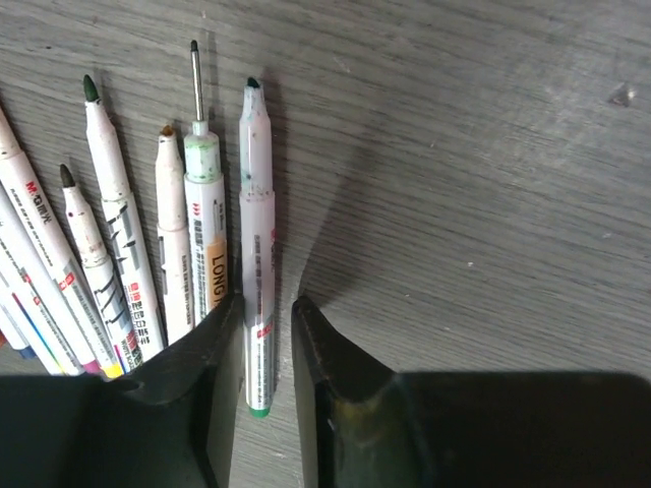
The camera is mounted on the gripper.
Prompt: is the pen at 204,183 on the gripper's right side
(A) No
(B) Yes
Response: (A) No

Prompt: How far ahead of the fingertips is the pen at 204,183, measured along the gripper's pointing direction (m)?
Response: 0.010 meters

